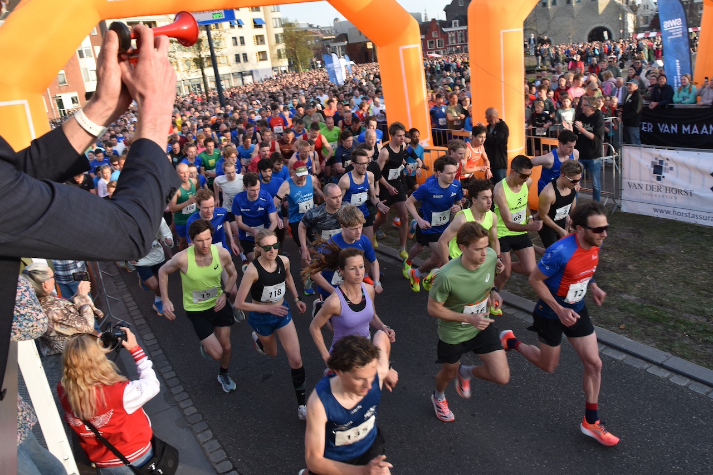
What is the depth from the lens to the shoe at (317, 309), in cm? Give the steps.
Edge pixels: (323, 301), (312, 318)
True size across the line of sight ≈ 20.2 cm
Size in pixels = √((323 − 312)² + (318 − 301)²) = 20 px
Focal length ≈ 530 px
Depth = focal length × true size / size in pixels = 530 × 20.2 / 20 = 535.3 cm
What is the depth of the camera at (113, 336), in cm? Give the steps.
Edge pixels: (120, 321), (113, 349)
True size across the line of sight ≈ 16.8 cm
Size in pixels = √((120 − 113)² + (349 − 321)²) = 29 px
Depth = focal length × true size / size in pixels = 530 × 16.8 / 29 = 307.0 cm
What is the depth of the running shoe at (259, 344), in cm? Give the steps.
Edge pixels: (252, 332), (262, 354)
True size across the line of sight ≈ 22.7 cm
Size in pixels = √((262 − 252)² + (354 − 332)²) = 24 px
Depth = focal length × true size / size in pixels = 530 × 22.7 / 24 = 501.3 cm
